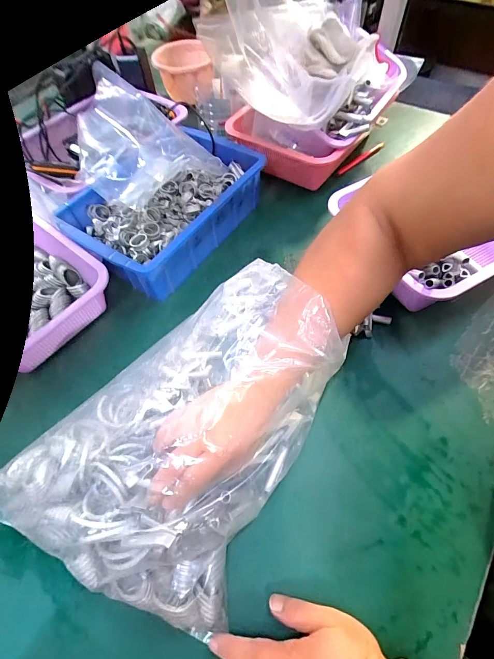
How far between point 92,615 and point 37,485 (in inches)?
5.14

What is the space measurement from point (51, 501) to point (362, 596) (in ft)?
0.994

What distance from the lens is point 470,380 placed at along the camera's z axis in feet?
1.333

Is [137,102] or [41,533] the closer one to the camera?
[41,533]

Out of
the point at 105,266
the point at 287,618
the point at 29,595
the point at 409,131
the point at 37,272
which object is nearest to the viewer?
the point at 287,618

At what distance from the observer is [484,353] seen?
423mm

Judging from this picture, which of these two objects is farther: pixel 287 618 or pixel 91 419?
pixel 91 419

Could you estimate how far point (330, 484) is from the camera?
359 millimetres

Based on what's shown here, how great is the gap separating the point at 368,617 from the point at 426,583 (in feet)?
0.206

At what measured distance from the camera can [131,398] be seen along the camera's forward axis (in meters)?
0.385

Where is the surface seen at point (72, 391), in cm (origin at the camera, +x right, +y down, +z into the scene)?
(-22.0, 7.9, 41.8)

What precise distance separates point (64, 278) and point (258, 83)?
0.405 metres

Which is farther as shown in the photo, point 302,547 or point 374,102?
point 374,102

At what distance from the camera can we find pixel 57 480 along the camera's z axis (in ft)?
1.079

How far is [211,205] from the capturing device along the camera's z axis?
0.478m

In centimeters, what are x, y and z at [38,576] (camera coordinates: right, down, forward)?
(-20.6, 24.4, 32.7)

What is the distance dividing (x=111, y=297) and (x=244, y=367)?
299 mm

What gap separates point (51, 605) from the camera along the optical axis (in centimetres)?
31.5

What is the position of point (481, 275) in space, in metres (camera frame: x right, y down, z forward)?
(0.271, -0.062, 0.383)

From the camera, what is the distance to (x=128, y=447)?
0.338 m

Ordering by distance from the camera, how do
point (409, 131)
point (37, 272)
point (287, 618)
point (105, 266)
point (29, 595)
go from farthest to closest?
point (409, 131) → point (37, 272) → point (105, 266) → point (29, 595) → point (287, 618)

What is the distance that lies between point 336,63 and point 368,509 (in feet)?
2.053

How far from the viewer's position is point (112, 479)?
32.0 centimetres
